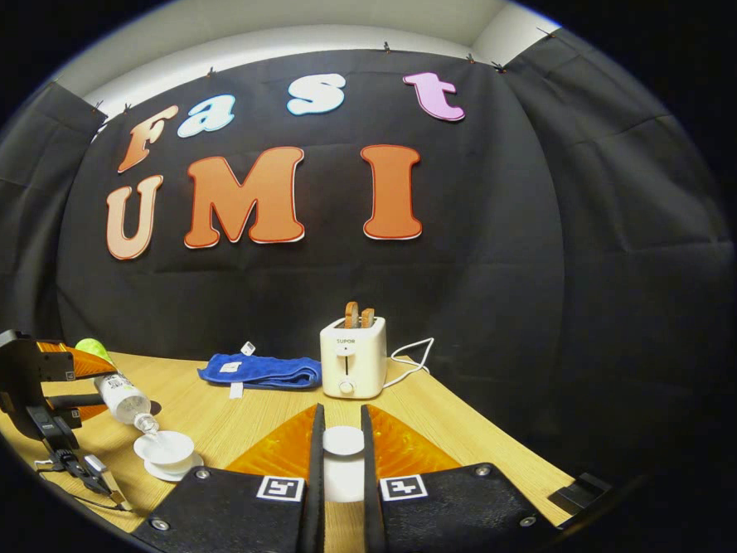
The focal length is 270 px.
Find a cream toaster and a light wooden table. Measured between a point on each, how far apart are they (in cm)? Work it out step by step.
Cream toaster: at (352, 357), depth: about 47.8 cm
Light wooden table: at (237, 415), depth: about 41.9 cm
Gap in the image plane: about 24.8 cm
Depth gap = 47.8 - 41.9 = 5.9 cm
Distance = sqrt(gap in the image plane^2 + depth gap^2) = sqrt(24.8^2 + 5.9^2) = 25.5 cm
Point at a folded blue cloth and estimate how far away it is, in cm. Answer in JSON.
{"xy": [261, 370], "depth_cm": 60.4}
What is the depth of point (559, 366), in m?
0.466
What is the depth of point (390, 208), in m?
0.642
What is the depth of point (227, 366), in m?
0.650
